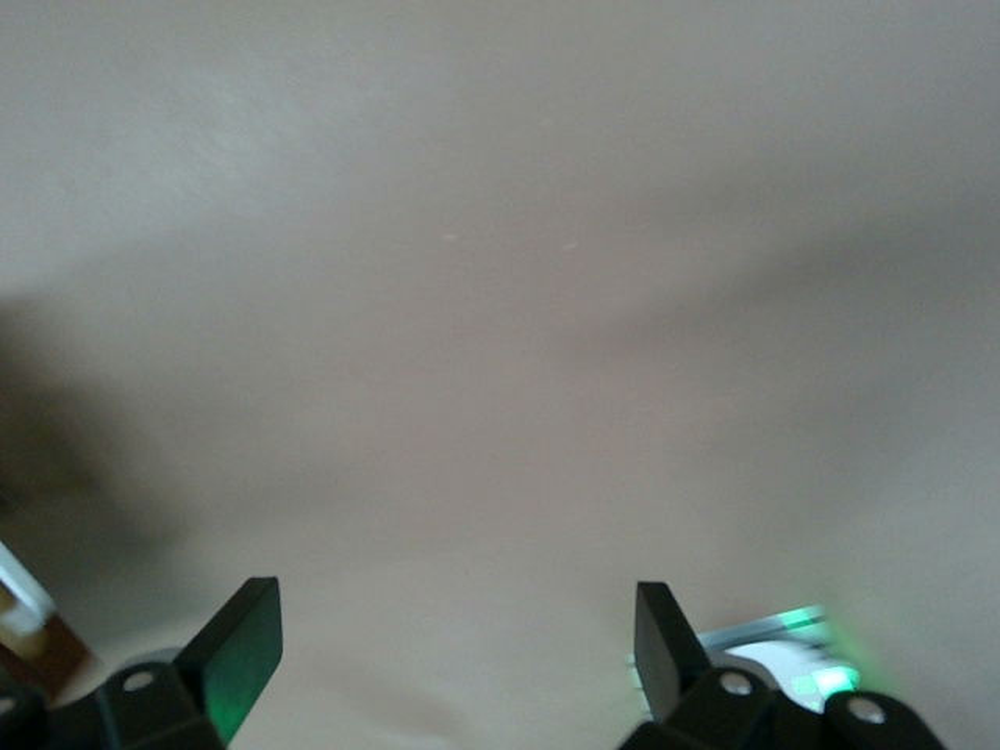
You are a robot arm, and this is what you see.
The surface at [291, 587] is 0.00 m above the tabletop.
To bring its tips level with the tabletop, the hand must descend 0.36 m.
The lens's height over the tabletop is 0.48 m.
